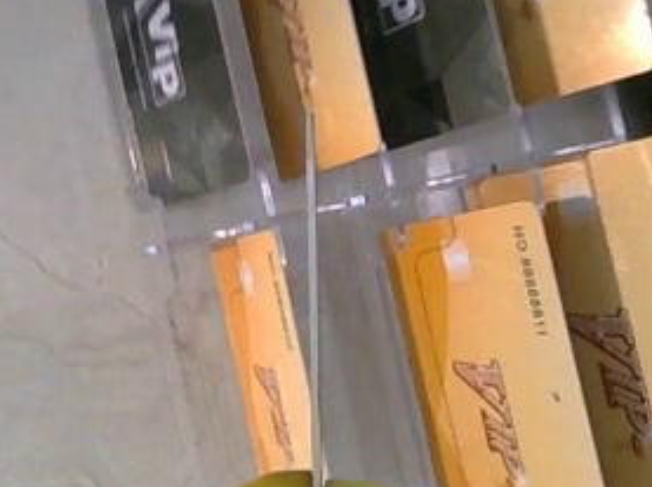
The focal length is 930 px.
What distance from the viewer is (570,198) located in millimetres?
204

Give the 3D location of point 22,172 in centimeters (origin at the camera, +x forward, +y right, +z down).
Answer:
(26.6, -8.8, -2.1)

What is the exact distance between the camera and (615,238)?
0.198m

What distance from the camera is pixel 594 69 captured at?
0.614 ft

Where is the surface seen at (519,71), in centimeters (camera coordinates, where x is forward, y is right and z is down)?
(19.8, 4.2, -3.7)

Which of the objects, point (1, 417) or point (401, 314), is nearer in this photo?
point (401, 314)

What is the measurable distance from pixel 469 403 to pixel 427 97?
73 mm

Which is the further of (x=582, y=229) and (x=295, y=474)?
(x=582, y=229)

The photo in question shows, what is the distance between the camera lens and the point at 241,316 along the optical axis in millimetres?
261

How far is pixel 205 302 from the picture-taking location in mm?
277

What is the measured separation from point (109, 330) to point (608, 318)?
0.142 meters

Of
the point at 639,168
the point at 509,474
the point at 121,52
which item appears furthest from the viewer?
the point at 121,52

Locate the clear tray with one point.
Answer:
(205, 222)

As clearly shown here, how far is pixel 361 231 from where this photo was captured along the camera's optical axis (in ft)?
0.782

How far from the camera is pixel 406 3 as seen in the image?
0.672ft

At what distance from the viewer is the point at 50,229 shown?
26.8cm

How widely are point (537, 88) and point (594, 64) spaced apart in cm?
1.4

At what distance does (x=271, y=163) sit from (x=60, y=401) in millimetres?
97
